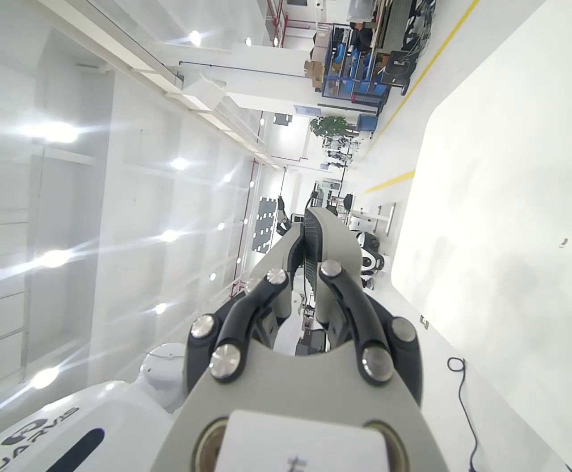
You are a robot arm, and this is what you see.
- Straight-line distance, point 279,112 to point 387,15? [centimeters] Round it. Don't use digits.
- Three hundred twenty centimetres
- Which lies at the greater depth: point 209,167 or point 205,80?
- Point 209,167
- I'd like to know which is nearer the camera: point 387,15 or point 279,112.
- Point 387,15
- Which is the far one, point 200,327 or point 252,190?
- Point 252,190
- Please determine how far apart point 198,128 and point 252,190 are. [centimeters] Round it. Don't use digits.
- Three hundred nine centimetres
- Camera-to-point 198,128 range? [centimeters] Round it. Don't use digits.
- Five hundred sixty-two centimetres
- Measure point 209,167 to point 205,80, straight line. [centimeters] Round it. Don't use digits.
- Two hundred twenty-nine centimetres
